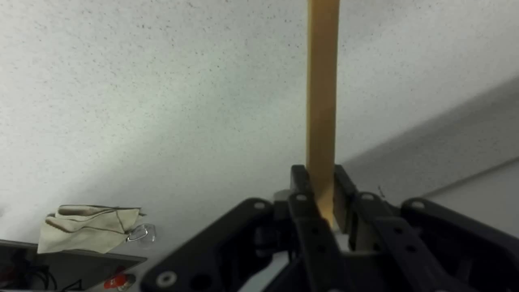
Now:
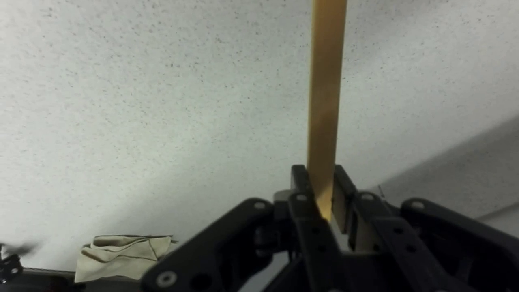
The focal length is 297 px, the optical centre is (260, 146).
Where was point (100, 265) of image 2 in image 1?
[65, 235]
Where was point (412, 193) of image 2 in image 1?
[371, 173]
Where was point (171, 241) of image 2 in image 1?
[139, 213]
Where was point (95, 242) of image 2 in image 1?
[60, 211]
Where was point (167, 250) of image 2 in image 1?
[134, 223]
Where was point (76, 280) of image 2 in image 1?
[39, 251]
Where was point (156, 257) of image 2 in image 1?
[124, 230]
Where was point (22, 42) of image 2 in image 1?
out of view
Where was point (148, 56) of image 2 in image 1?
[119, 15]
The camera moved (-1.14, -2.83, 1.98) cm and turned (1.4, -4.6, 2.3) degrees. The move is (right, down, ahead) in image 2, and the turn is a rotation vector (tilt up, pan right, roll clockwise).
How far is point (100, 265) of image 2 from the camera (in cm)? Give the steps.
Same point in image 1: (65, 235)
Lens distortion: small
Corrected for the turn = (65, 235) rotated by (-1.4, 4.6, -2.3) degrees = (100, 246)
Disparity in y = 246 − 265 = -19 px
Pixels from centre = 246 − 146 = 100 px
Depth = (focal length × move down − pixels from centre × move ahead) / disparity = (297 × (-2.83) − 100 × 1.98) / (-19) = (-840.51 − 198) / (-19) = -1038.51 / (-19) = 54.7 cm
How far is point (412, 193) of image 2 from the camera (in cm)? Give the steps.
Same point in image 1: (371, 173)
Lens distortion: small
Corrected for the turn = (371, 173) rotated by (-1.4, 4.6, -2.3) degrees = (401, 176)
Disparity in y = 176 − 193 = -17 px
Pixels from centre = 176 − 146 = 30 px
Depth = (focal length × move down − pixels from centre × move ahead) / disparity = (297 × (-2.83) − 30 × 1.98) / (-17) = (-840.51 − 59.4) / (-17) = -899.91 / (-17) = 52.9 cm
